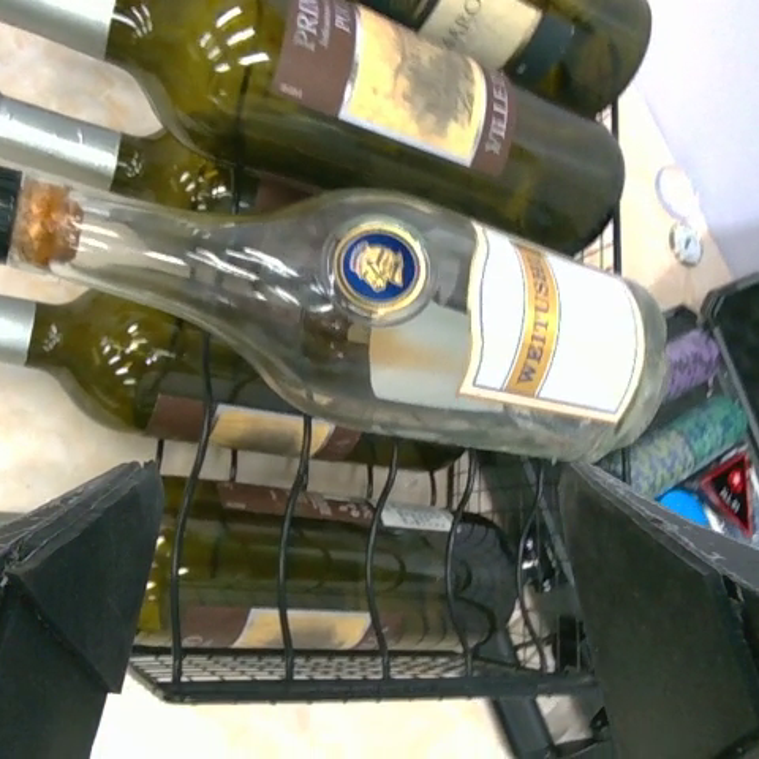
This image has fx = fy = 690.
After rotating the image 180 degrees, would the green bottle at (296, 86) be shown lower than the wine bottle at (430, 332)?
A. yes
B. no
Answer: A
Which of the wine bottle at (430, 332) or the green bottle at (296, 86) would come nearer the other if slid rightward in the camera's view?
A. the green bottle
B. the wine bottle
Answer: A
So that the arms' paths don't cross, which object should the left-hand arm in the image handle, the wine bottle at (430, 332) or the green bottle at (296, 86)?
A. the green bottle
B. the wine bottle
Answer: A
